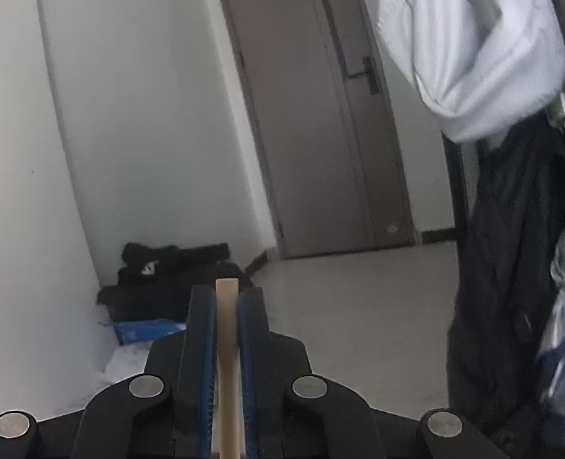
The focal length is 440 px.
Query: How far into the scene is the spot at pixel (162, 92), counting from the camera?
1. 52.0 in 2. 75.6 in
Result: 2
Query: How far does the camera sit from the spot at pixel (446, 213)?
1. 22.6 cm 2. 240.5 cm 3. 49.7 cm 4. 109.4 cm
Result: 2
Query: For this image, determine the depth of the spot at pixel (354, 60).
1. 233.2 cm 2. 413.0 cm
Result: 1
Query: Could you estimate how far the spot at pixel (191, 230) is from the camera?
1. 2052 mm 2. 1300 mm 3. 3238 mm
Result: 1
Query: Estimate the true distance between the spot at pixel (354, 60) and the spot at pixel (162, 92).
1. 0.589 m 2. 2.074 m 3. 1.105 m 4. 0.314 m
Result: 3
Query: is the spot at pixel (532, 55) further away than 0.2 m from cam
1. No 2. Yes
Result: 2
